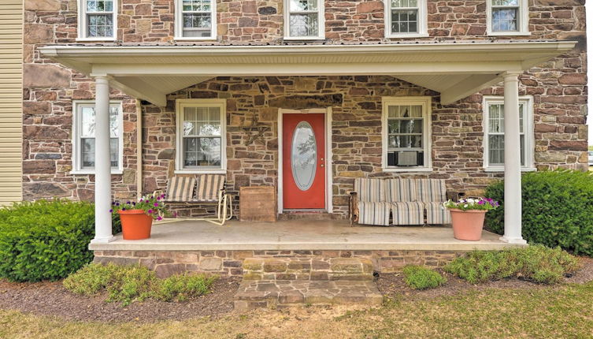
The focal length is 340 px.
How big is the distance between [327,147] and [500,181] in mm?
3098

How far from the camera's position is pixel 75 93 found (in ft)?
21.1

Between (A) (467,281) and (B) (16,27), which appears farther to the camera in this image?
(B) (16,27)

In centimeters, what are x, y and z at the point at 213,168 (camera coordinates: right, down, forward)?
(-158, -2, 652)

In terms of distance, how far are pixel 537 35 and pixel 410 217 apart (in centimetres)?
429

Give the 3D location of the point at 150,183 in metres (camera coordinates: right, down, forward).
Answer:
(-2.75, 0.26, 6.44)

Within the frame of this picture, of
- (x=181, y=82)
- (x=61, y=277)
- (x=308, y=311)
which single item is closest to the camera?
(x=308, y=311)

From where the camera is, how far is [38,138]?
6414 millimetres

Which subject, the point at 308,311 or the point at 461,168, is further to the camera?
the point at 461,168

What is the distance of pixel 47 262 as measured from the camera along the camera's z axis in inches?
166

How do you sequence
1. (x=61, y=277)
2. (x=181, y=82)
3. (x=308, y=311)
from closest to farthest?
(x=308, y=311) < (x=61, y=277) < (x=181, y=82)

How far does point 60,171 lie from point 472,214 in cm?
706

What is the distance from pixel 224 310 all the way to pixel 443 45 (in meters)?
3.95

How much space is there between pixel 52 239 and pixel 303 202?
3961 millimetres

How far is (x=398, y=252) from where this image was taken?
4441 millimetres

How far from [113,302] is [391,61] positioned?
444 cm

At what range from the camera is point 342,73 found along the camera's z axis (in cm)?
453

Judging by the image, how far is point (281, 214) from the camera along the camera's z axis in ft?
21.1

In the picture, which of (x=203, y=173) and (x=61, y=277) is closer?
(x=61, y=277)

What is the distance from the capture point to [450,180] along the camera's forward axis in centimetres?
646

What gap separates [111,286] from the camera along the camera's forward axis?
13.2ft

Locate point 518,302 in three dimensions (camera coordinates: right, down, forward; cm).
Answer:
(235, 141, 361)

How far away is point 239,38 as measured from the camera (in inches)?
255
